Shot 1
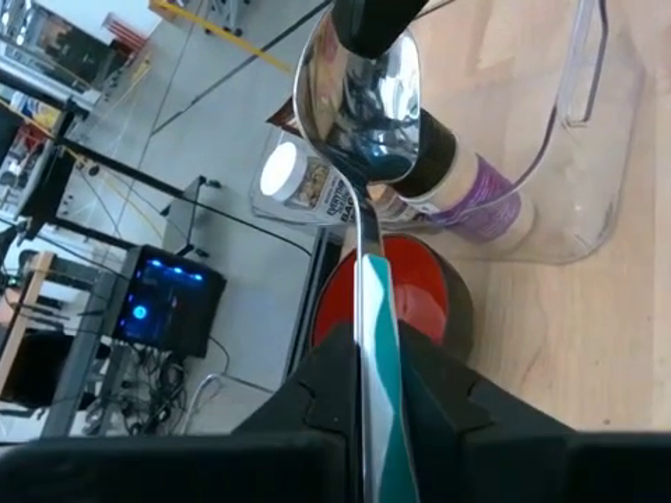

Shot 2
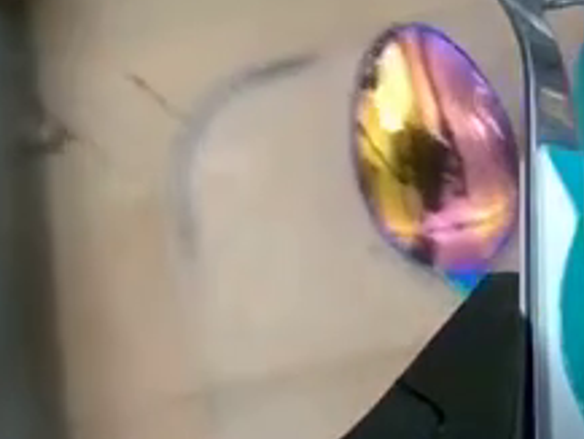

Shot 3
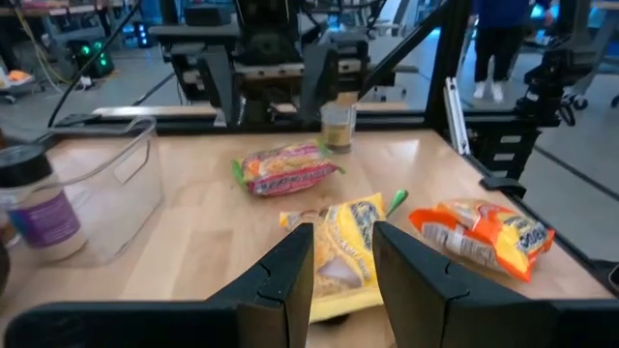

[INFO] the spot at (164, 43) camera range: 923 millimeters.
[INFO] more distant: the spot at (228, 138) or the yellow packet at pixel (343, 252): The spot at (228, 138).
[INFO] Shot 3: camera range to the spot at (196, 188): 448 millimeters.
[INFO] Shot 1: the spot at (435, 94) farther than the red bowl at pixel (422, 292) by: 118 millimeters.
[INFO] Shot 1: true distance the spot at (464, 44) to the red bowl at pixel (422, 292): 248 millimeters.
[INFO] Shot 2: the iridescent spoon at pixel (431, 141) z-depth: 184 millimeters.
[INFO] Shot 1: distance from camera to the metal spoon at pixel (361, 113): 130 millimeters.
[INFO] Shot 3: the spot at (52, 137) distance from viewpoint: 555 millimeters.
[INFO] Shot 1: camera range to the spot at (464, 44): 410 millimeters.
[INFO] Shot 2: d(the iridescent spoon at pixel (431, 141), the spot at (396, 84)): 15 millimeters.
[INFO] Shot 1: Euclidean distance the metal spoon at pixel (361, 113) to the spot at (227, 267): 2433 millimeters.
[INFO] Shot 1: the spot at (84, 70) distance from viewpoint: 4512 millimeters.
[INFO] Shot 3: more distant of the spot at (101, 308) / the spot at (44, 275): The spot at (44, 275).
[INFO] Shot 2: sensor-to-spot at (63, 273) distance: 210 millimeters.
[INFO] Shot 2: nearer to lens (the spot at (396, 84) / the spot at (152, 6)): The spot at (396, 84).
